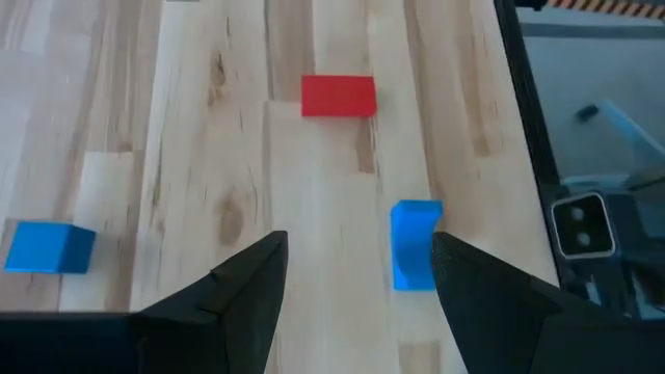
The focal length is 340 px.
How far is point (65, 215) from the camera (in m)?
0.234
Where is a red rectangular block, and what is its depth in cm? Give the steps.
Location: (338, 94)
Endpoints: (301, 96), (375, 96)
Size in pixels = 375 - 301 = 74 px
Actual size ~ 6.0 cm
Depth = focal length * actual size / size in pixels = 340 * 6.0 / 74 = 27.6 cm
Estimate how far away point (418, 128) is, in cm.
28.0
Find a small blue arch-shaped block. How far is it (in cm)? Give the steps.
Location: (415, 244)
Endpoints: (416, 199), (416, 290)
Size in pixels = 290 - 199 = 91 px
Actual size ~ 6.2 cm
Depth = focal length * actual size / size in pixels = 340 * 6.2 / 91 = 23.2 cm
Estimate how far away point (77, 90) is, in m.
0.260
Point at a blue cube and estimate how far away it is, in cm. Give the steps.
Location: (47, 247)
Endpoints: (49, 273), (52, 221)
Size in pixels = sqrt((52 - 49)**2 + (273 - 221)**2) = 52 px
Actual size ~ 3.1 cm
Depth = focal length * actual size / size in pixels = 340 * 3.1 / 52 = 20.3 cm
